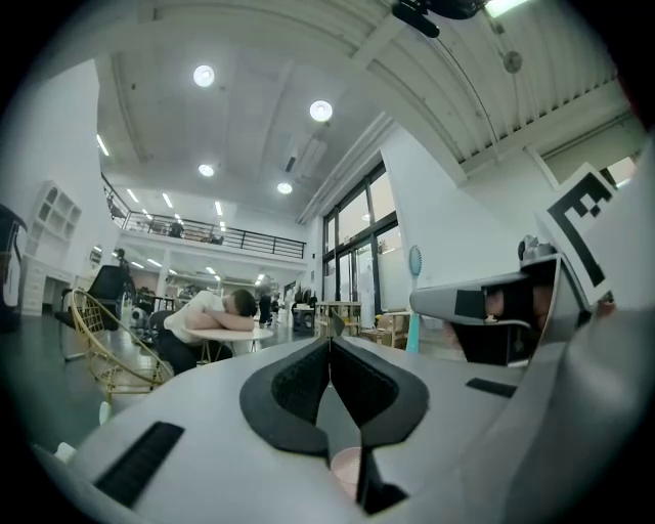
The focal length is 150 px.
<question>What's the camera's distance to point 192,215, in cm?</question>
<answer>~456.7 cm.</answer>
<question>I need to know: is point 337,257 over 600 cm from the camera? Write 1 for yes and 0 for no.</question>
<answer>0</answer>
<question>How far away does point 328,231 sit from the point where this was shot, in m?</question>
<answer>~5.724 m.</answer>
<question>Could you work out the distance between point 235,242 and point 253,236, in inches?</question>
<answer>~26.3 in.</answer>
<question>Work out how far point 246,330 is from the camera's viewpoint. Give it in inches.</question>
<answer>~29.8 in.</answer>
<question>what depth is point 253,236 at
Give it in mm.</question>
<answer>~5445 mm.</answer>
